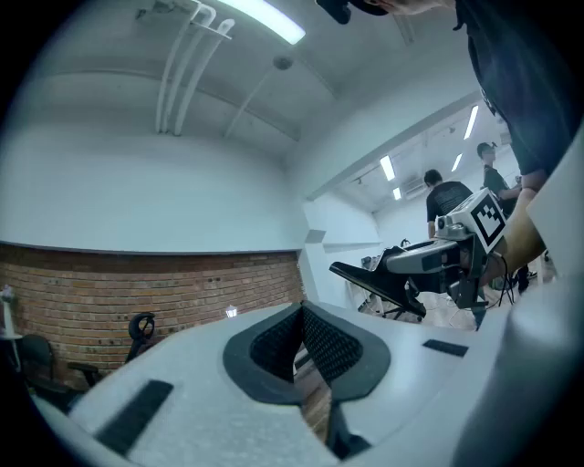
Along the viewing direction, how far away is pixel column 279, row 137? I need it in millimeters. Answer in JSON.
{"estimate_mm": 1953}
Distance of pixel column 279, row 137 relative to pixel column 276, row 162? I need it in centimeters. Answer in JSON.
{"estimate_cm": 43.6}
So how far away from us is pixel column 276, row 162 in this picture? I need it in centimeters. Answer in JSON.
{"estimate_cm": 223.6}
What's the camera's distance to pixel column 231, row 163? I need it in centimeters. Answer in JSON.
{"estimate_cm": 154.7}
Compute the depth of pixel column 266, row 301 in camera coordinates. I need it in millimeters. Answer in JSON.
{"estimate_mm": 1360}
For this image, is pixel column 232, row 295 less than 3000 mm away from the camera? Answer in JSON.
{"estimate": true}
